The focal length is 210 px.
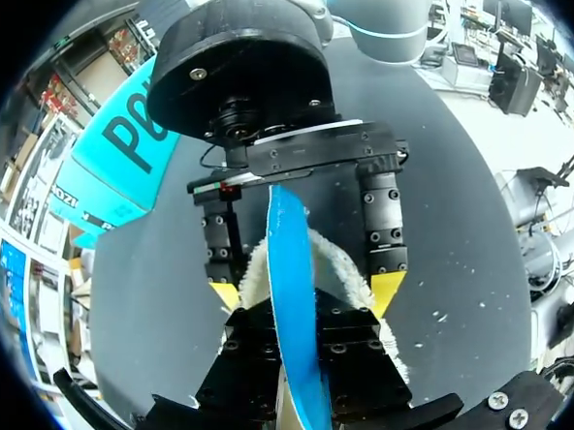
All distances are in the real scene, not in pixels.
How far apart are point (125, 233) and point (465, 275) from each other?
40.6 cm

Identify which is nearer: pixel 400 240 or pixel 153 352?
pixel 400 240

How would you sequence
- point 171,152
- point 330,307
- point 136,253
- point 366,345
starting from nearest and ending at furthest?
1. point 366,345
2. point 330,307
3. point 136,253
4. point 171,152

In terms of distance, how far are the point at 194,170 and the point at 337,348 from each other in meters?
0.247

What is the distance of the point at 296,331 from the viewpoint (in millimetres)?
63

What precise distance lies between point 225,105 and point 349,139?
5.8cm

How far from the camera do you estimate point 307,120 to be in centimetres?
9.2

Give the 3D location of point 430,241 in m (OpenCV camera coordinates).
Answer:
(0.108, 0.020, 0.127)

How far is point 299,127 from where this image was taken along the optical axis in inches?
3.87

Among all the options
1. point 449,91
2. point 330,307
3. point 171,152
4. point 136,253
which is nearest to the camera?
point 330,307

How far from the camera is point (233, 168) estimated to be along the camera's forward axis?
0.122 m

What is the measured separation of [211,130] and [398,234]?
0.104 m

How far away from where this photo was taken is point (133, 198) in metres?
0.220

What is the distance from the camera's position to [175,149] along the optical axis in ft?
0.925

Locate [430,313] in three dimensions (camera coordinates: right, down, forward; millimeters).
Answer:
(100, 70, 106)

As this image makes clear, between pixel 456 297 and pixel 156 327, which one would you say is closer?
pixel 456 297

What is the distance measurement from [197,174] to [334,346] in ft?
0.770

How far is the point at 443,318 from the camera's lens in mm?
101

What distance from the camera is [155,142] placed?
260mm

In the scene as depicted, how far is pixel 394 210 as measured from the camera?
3.75 inches

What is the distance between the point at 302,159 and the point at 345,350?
0.277 feet

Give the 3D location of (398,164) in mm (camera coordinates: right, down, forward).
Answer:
(56, -26, 90)

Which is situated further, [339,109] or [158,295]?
[339,109]
